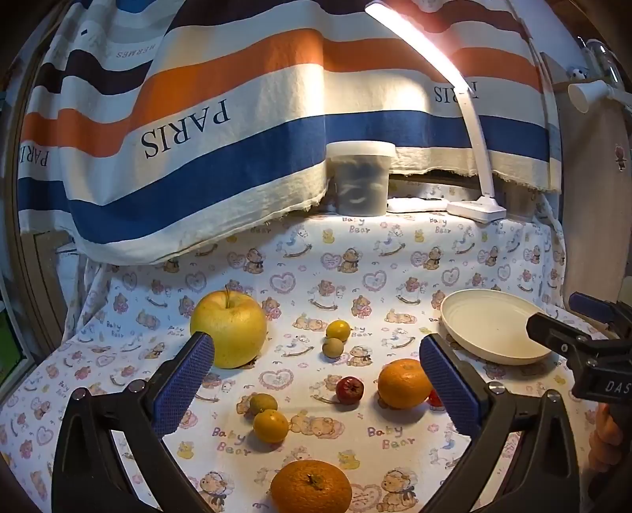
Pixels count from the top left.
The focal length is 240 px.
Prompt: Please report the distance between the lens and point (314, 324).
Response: ~0.329m.

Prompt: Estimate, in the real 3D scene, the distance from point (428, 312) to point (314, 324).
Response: ~0.177m.

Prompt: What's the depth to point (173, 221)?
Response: ~0.262m.

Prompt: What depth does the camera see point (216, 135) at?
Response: ~0.253m.

